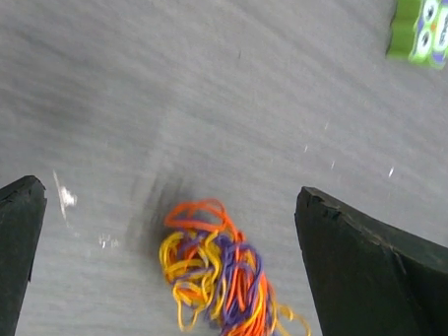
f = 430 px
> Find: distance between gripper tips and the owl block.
approximately 26.1 cm
